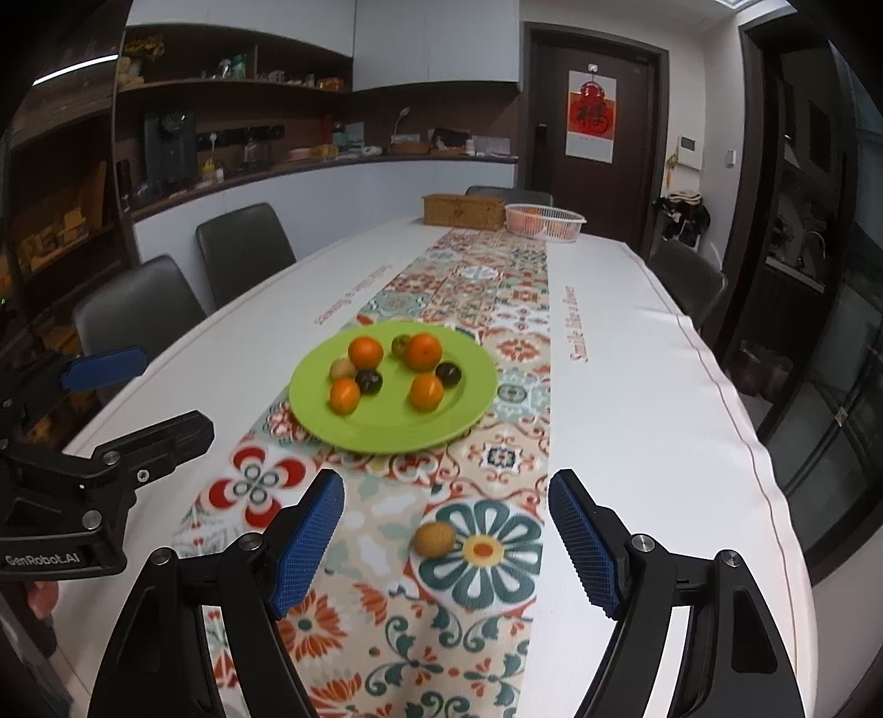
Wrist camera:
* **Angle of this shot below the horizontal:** 34 degrees
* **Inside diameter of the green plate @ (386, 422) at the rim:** 7.7 in
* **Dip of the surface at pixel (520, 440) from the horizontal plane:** 1 degree
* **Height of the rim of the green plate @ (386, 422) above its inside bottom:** 0.6 in
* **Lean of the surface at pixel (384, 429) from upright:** 70 degrees
